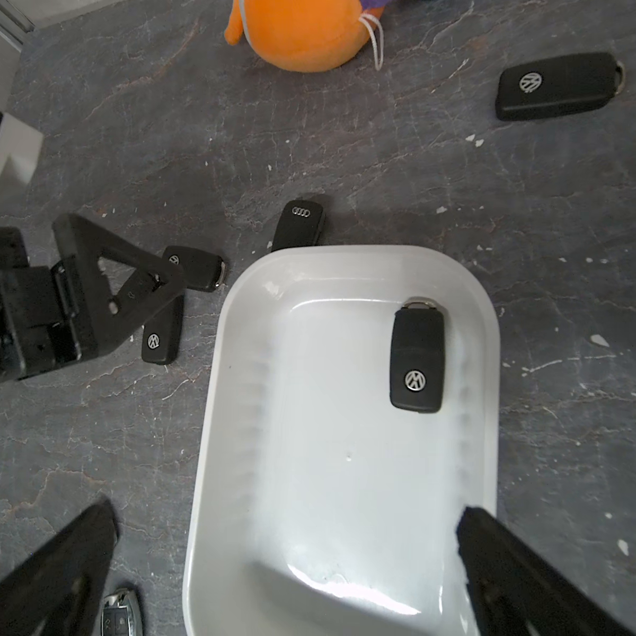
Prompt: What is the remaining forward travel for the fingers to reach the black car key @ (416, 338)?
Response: Estimated 14.0 centimeters.

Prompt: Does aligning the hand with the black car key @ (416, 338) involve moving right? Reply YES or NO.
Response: YES

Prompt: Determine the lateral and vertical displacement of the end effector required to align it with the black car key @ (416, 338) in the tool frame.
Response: Go 8.1 centimeters right and 2.7 centimeters down.

